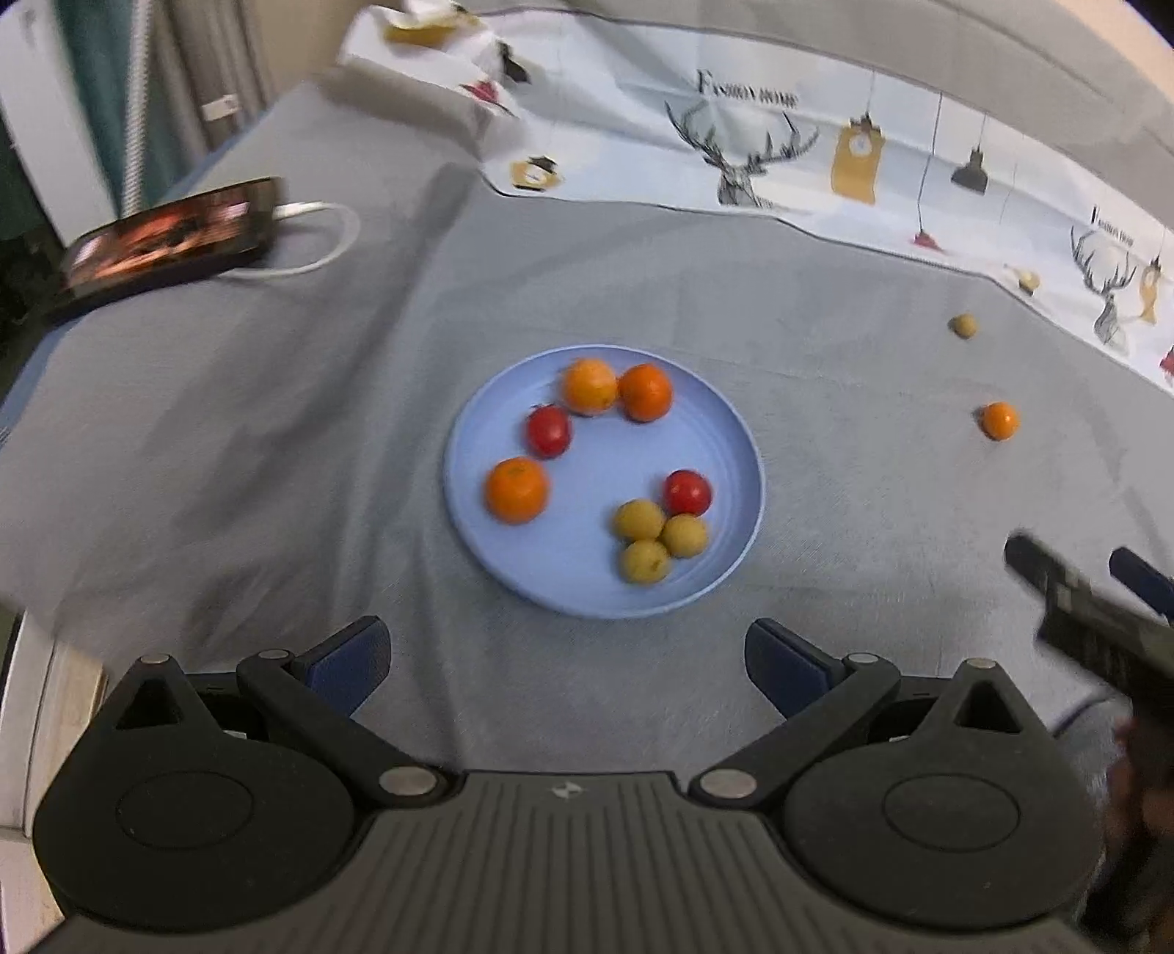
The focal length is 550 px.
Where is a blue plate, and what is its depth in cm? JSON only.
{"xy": [726, 448], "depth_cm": 35.4}
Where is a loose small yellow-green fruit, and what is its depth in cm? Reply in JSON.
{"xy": [964, 324], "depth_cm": 44.2}
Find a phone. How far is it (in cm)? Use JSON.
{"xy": [169, 235], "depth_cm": 21.9}
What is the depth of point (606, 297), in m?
0.440
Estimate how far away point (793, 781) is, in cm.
6.1
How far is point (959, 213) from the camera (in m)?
0.514
